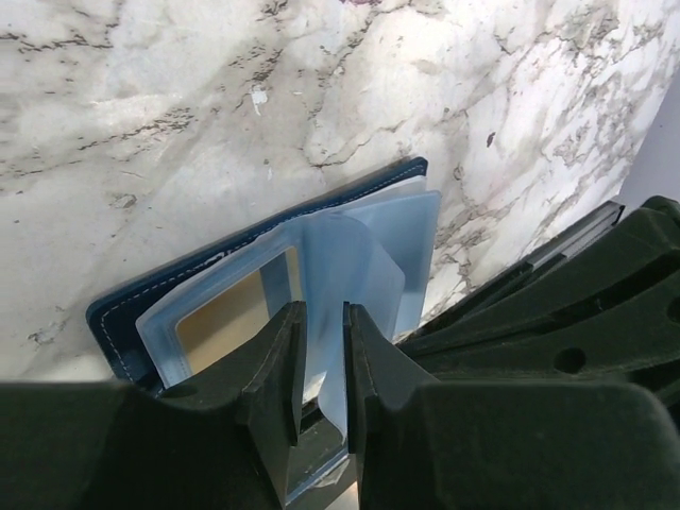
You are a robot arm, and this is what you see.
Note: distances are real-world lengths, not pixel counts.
Could you work out the distance between the spot at (196, 413) and the spot at (101, 203)? Answer: From the spot at (196, 413) to the spot at (101, 203) it is 0.092 metres.
I want to know how far the spot at (101, 203) is from the camera. Answer: The distance from the camera to the spot at (101, 203) comes out to 0.115 metres.
How much distance lies between the spot at (461, 329) and the spot at (410, 279), point to point? Answer: A string stretched from the spot at (461, 329) to the spot at (410, 279) would measure 0.066 metres.
What's the distance from my viewpoint to the spot at (275, 242)? Answer: The distance from the camera to the spot at (275, 242) is 0.155 metres.
